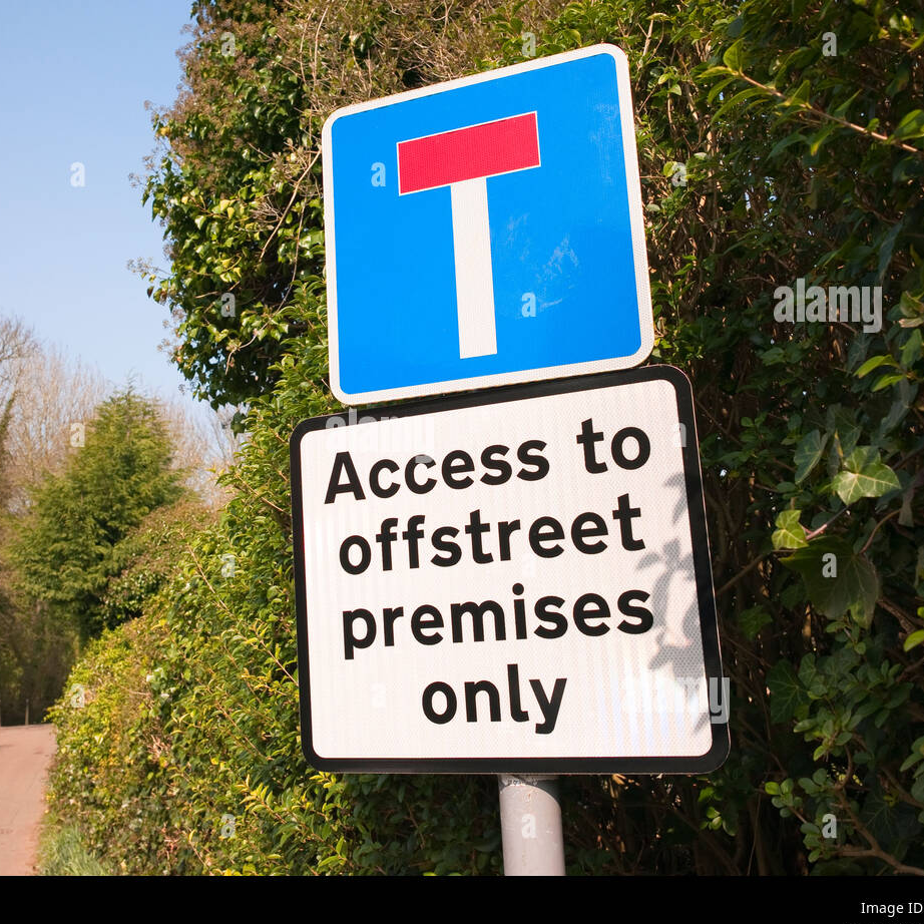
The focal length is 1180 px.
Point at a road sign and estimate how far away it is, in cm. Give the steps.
Pixel: (510, 581)
Edge pixels: (300, 592), (710, 573)
Size in pixels = √((710 − 300)² + (592 − 573)²) = 410 px
Physical size ≈ 54.9 cm
Distance = focal length × physical size / size in pixels = 1180 × 54.9 / 410 = 158.0 cm
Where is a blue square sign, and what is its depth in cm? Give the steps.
Pixel: (487, 232)
Edge pixels: (333, 388), (627, 63)
Size in pixels = √((627 − 333)² + (388 − 63)²) = 438 px
Physical size ≈ 64.8 cm
Distance = focal length × physical size / size in pixels = 1180 × 64.8 / 438 = 174.6 cm
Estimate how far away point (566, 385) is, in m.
1.605
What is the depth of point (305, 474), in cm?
172.8
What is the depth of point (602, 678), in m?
1.500
